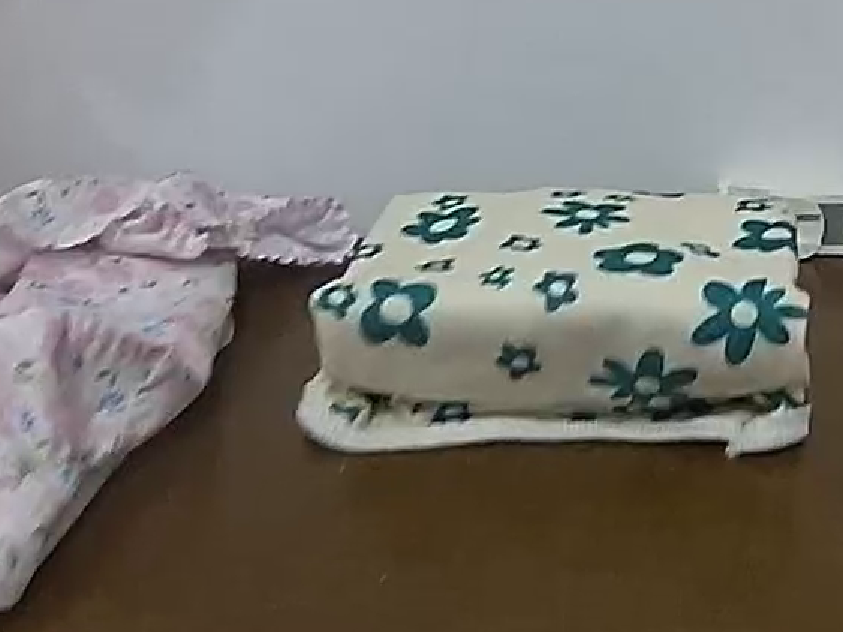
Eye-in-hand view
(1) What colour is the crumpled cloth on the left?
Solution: Pale pink
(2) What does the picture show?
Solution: Two flower-patterned cloths, one crumpled and one shaped like a block, on a brown surface against a pale wall.
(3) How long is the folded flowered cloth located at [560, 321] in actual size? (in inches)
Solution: 6.4 in
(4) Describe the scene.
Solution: A cream cloth with dark green flowers sits in a neat, box-like shape on a brown surface. To its left is a crumpled pale pink cloth with a small floral print. Behind them is a plain, pale grey wall, with part of a white object at the right edge.
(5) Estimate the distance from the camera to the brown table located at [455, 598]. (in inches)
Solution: 12.2 in
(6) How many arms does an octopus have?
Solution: Eight
